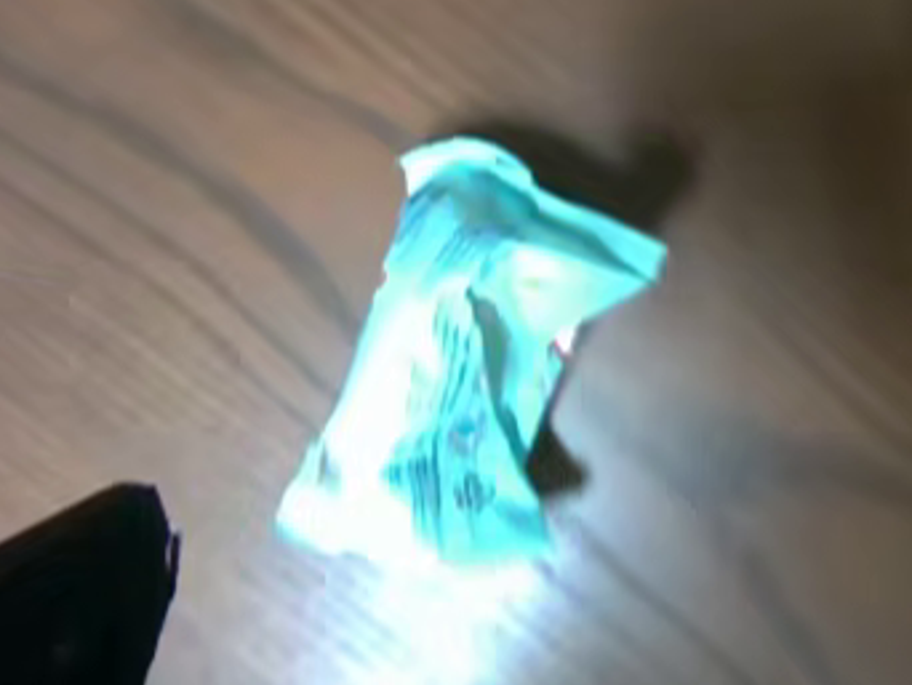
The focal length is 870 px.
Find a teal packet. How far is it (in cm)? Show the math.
Location: (513, 265)
Edge pixels: (409, 560), (539, 191)
Size in pixels = √((539 - 409)² + (560 - 191)²) = 391 px
True size ≈ 10.1 cm
Depth = focal length × true size / size in pixels = 870 × 10.1 / 391 = 22.5 cm
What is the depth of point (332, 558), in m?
0.264
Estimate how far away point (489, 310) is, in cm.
21.5
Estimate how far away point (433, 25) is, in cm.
26.0
